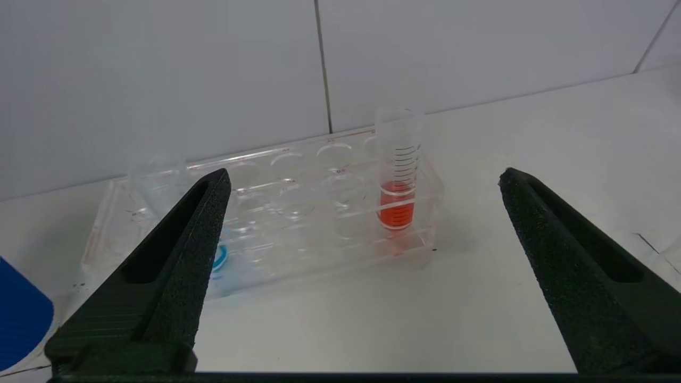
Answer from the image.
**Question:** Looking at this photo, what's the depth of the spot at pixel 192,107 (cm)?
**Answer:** 34.5 cm

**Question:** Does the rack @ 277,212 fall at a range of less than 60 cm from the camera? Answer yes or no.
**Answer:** yes

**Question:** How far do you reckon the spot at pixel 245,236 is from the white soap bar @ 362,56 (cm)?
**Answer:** I don't see the white soap bar anywhere in the frame.

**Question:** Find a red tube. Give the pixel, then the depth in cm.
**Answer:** 398,204, 23.9 cm

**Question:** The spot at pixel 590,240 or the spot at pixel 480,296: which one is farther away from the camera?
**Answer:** the spot at pixel 480,296

